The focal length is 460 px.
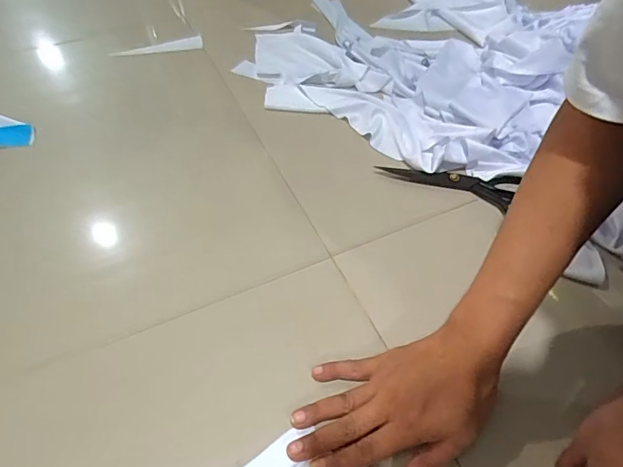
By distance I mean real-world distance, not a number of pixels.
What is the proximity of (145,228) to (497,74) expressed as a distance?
0.56 metres

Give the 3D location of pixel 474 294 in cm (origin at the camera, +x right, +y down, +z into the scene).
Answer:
(14.6, 5.5, 41.4)

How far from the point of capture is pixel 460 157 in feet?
2.00

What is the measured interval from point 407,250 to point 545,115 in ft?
0.90

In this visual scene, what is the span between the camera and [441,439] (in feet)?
1.27

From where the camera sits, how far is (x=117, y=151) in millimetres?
701

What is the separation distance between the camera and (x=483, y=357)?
0.39 m

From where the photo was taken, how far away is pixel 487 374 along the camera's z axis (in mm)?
392

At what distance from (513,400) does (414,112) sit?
0.42m

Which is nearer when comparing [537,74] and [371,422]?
[371,422]

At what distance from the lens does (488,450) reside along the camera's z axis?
1.382ft

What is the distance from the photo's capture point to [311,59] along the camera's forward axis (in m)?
0.76

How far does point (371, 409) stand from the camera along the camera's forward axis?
0.41 metres

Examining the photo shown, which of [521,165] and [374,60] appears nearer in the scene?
[521,165]

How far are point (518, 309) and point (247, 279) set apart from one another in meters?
0.33

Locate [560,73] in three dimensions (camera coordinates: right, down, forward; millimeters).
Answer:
(341, -219, 629)

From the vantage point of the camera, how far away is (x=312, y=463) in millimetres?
391

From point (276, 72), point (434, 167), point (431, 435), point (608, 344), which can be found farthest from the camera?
point (276, 72)

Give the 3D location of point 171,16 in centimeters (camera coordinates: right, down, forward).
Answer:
(-34.0, -52.9, 111.9)

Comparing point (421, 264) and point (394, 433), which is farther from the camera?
point (421, 264)

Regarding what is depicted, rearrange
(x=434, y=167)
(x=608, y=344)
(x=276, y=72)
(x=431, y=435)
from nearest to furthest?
1. (x=431, y=435)
2. (x=608, y=344)
3. (x=434, y=167)
4. (x=276, y=72)

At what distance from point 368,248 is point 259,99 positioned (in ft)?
1.07

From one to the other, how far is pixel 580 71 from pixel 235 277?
42.7cm
